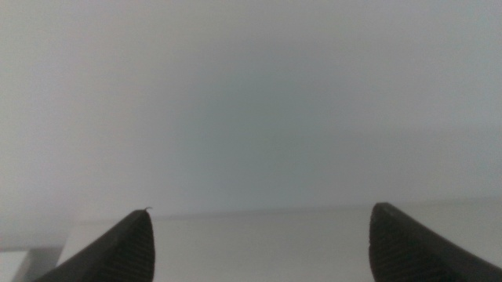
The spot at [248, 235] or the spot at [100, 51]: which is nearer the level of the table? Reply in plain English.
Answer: The spot at [248, 235] is lower.
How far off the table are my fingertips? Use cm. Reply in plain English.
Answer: The drop is 39.1 centimetres.
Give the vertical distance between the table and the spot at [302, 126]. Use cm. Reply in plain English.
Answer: Its height is 18.0 centimetres.
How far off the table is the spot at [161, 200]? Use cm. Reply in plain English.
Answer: Its height is 3.7 centimetres.
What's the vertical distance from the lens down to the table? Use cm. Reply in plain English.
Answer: The camera is at 47.7 centimetres.
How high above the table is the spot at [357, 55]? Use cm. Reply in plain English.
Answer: It's 30.4 centimetres up.
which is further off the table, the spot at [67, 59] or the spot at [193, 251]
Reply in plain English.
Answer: The spot at [67, 59] is higher.
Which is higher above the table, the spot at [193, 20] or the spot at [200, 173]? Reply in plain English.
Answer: The spot at [193, 20] is higher.
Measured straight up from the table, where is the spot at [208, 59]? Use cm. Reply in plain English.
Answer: Its height is 30.2 centimetres.
